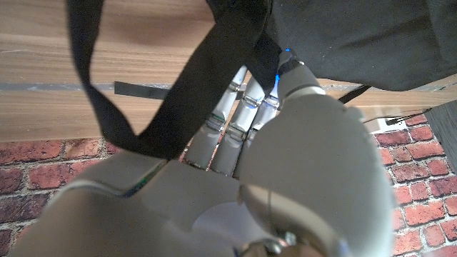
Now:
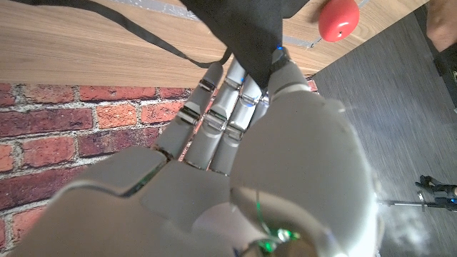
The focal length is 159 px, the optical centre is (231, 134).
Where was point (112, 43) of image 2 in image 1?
hidden
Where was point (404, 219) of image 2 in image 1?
out of view
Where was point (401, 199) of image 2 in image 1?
out of view
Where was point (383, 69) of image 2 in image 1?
out of view
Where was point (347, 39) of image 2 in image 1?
out of view
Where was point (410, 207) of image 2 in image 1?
out of view
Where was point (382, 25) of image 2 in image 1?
out of view
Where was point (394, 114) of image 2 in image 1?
out of view
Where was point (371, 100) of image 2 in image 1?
out of view
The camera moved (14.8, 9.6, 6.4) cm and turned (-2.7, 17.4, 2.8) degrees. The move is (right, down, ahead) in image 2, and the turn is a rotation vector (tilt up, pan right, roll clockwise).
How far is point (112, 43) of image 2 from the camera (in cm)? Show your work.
In image 1: hidden, so can't triangulate
Estimated depth ≈ 31.7 cm
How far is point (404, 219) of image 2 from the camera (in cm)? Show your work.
In image 1: out of view, so can't triangulate
Estimated depth ≈ 133.6 cm
